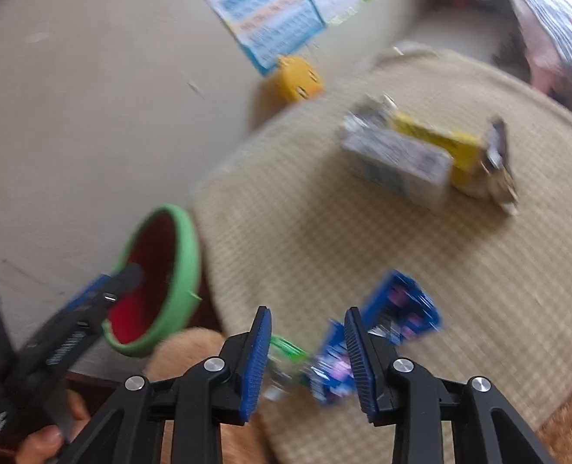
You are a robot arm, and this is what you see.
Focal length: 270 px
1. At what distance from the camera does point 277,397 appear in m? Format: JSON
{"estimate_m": 0.209}
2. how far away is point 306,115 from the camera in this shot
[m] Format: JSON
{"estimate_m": 0.399}
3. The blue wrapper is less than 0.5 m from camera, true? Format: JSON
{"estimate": true}
